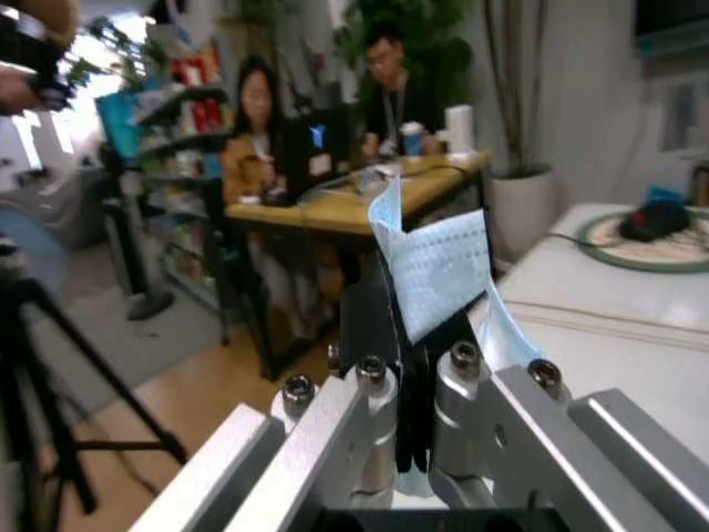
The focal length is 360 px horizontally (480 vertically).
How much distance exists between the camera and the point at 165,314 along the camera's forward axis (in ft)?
9.971

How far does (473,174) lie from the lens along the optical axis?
4.795ft

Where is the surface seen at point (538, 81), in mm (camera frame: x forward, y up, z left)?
(2163, 855, -1125)

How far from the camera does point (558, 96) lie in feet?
7.410

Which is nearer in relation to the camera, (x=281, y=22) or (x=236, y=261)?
(x=236, y=261)

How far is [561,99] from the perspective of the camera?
225.2 cm

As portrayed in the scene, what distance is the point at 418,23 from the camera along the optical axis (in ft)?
7.994

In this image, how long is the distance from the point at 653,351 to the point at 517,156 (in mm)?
2169

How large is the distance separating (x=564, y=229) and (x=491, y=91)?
2.213m

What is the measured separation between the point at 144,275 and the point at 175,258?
0.303 meters

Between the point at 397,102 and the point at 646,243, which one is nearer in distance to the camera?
the point at 646,243

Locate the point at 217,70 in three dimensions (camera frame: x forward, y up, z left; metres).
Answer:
(2.464, 1.031, 0.936)

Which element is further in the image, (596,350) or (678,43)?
(678,43)

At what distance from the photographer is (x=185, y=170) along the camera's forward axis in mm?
2873

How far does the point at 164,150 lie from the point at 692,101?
11.566 ft

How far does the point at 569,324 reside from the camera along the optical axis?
0.440 m

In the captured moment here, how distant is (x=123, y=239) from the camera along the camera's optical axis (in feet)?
10.935

